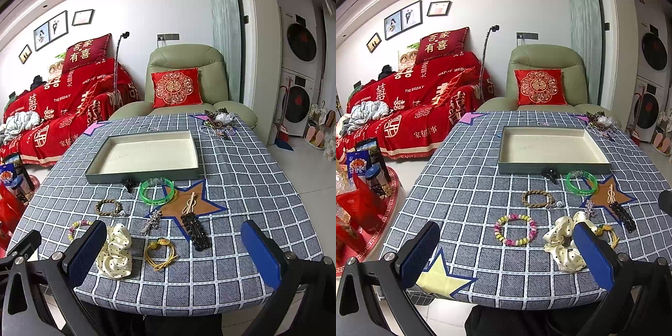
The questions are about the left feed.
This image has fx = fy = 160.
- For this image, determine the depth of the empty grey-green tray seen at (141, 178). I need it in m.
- I'd estimate 0.376 metres.
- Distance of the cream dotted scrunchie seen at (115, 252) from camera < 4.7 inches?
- nope
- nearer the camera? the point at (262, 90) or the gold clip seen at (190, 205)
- The gold clip seen at (190, 205) is closer.
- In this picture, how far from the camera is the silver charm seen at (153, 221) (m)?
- The depth is 0.291 metres.
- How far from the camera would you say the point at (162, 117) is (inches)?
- The depth is 28.5 inches.
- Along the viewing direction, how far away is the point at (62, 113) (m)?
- I'd estimate 1.585 metres.
